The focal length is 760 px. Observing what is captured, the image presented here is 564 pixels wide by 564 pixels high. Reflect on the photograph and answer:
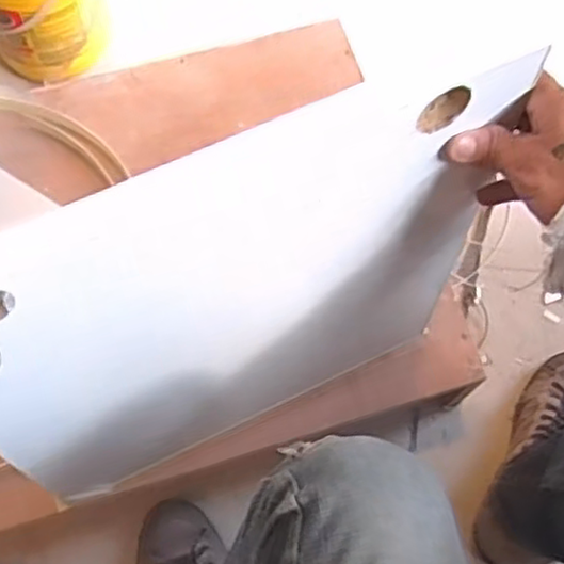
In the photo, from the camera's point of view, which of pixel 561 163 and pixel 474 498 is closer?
pixel 561 163

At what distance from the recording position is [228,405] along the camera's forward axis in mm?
675

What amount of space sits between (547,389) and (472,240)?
0.220 m

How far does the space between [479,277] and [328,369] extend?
0.363 m

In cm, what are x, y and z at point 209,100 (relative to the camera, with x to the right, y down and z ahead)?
(-8.5, -21.0, 91.3)

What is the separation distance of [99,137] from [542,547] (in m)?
0.644

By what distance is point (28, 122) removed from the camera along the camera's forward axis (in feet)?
2.877

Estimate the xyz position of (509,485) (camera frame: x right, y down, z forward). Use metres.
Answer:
(0.229, 0.206, 0.749)

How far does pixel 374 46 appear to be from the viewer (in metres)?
1.735

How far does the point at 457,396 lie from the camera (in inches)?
34.65

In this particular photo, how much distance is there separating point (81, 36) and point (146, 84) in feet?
0.435

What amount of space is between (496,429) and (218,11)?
1.217m

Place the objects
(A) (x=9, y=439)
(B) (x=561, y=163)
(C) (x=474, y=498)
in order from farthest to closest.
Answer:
(C) (x=474, y=498) → (A) (x=9, y=439) → (B) (x=561, y=163)

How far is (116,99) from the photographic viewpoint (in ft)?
2.978

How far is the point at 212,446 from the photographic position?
764mm

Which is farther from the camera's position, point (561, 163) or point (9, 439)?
point (9, 439)

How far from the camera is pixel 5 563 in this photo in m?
0.818

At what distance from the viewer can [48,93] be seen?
912 millimetres

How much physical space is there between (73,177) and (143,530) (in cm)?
39.5

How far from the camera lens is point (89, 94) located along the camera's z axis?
0.909 meters

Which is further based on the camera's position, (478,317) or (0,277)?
(478,317)

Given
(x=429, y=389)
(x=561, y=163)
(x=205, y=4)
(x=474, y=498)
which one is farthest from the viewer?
(x=205, y=4)

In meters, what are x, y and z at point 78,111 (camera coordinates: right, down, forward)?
(-0.235, -0.194, 0.897)
